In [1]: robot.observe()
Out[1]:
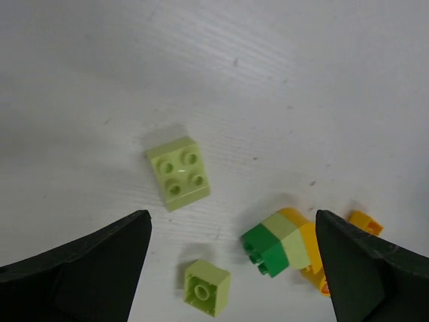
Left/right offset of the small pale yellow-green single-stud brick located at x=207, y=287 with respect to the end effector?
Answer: Just about 2.2 centimeters to the left.
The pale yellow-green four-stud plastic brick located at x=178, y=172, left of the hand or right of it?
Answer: Left.
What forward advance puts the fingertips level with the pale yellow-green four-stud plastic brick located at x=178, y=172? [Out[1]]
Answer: Roughly 4.3 centimeters.
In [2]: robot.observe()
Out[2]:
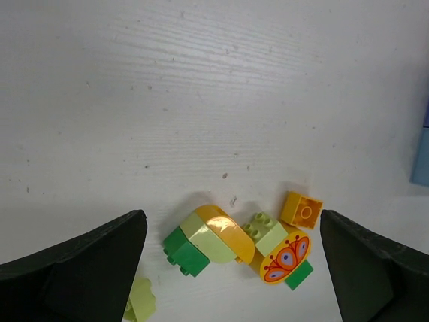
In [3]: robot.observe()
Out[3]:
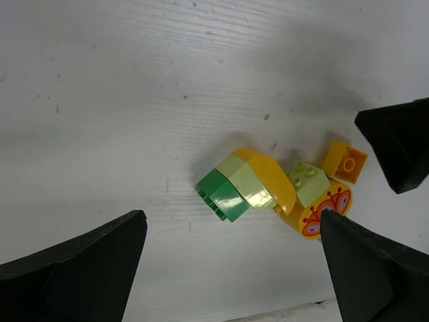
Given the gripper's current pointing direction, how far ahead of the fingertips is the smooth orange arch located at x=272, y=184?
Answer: 6.6 centimeters.
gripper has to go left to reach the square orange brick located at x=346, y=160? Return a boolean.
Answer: False
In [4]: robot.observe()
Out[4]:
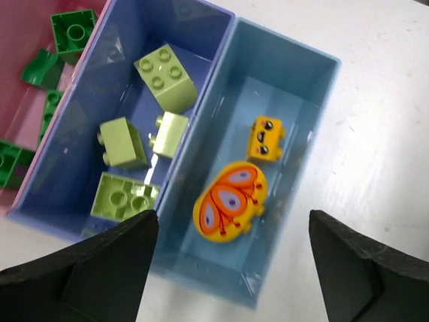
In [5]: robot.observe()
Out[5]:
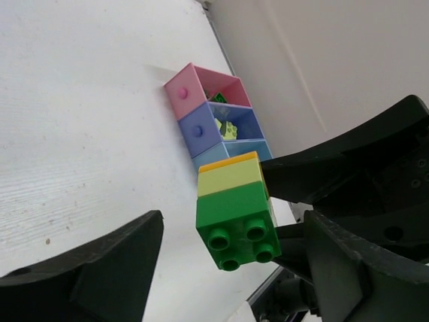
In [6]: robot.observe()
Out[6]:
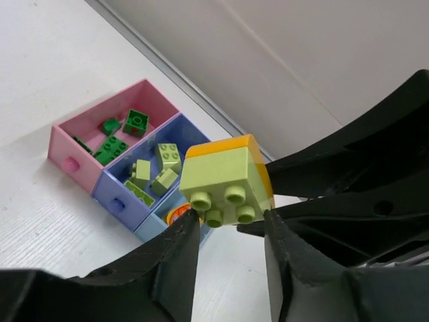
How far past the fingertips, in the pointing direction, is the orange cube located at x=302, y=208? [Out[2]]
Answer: 8.7 centimeters more.
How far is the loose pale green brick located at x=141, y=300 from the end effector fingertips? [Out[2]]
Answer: 13.7 centimeters.
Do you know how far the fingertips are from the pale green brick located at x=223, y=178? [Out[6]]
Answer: The pale green brick located at x=223, y=178 is 3.0 centimeters away.
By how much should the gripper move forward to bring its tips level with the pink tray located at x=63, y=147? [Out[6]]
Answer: 17.4 centimeters.
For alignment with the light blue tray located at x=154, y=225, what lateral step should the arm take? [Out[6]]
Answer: Roughly 10.3 centimeters to the left.
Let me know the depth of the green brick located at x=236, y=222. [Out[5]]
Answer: It's 12.3 centimeters away.
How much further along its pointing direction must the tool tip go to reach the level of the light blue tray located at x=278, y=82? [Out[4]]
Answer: The light blue tray located at x=278, y=82 is 13.9 centimeters ahead.
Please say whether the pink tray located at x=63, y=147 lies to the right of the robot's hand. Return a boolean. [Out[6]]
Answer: False
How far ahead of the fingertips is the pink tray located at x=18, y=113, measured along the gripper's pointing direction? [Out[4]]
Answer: Around 10.9 centimeters forward.
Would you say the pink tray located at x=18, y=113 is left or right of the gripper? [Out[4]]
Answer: left
